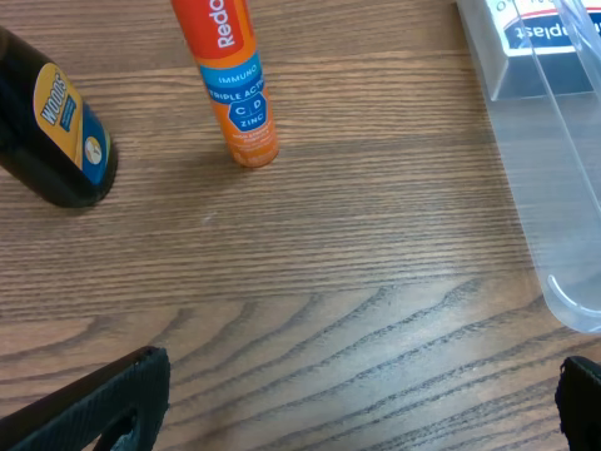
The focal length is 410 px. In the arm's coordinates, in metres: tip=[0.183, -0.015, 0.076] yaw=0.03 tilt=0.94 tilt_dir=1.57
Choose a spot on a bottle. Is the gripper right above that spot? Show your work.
Bottle: pixel (30, 124)
Going straight down, the gripper lands at: (351, 402)
Offset right in the image ≈ -0.133 m
Offset up in the image ≈ 0.098 m
Image right, in the arm's axes = (cos(yaw), sin(yaw)) = (cos(0.03), sin(0.03)) = (1.000, 0.030)
Image up, in the arm's axes = (-sin(yaw), cos(yaw)) = (-0.030, 1.000)
Move = offset right × image right + offset up × image up = -0.133 × (1.000, 0.030) + 0.098 × (-0.030, 1.000) = (-0.136, 0.094) m
New position = tip + move = (0.183, -0.015) + (-0.136, 0.094) = (0.047, 0.079) m
Length of the move = √((-0.136)² + 0.094²) = 0.165 m
Lined up (within 0.02 m)? 0.165 ≥ 0.02, so no
